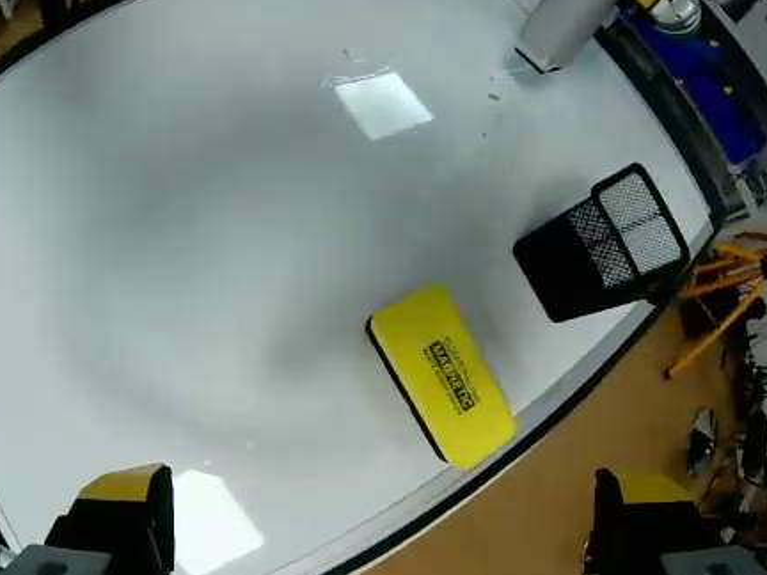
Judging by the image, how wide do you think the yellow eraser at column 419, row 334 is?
~5.1cm
